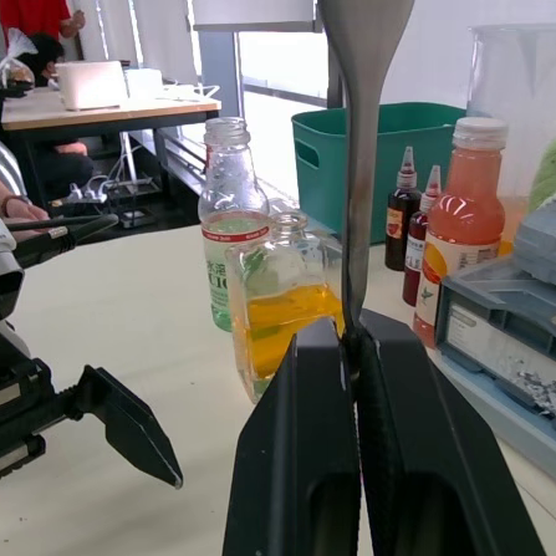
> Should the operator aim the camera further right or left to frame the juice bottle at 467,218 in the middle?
right
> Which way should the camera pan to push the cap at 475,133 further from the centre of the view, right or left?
left
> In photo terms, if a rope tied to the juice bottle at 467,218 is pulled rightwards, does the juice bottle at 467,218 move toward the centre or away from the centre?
away from the centre
